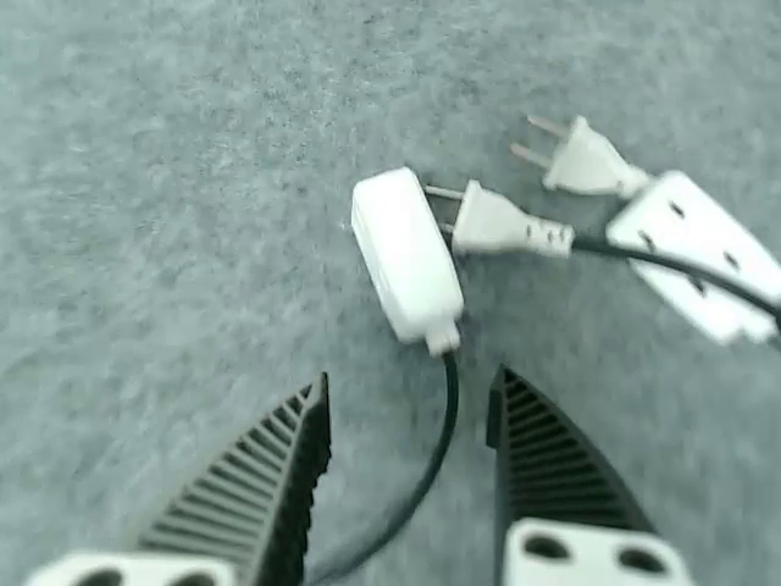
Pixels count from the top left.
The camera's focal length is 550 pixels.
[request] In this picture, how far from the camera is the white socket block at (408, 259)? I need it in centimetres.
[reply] 15
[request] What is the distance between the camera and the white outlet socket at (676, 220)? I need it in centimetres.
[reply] 15
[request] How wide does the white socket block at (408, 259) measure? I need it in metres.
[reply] 0.02
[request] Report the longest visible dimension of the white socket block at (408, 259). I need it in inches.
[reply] 2
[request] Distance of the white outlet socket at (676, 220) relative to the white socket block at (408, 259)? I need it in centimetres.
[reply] 7
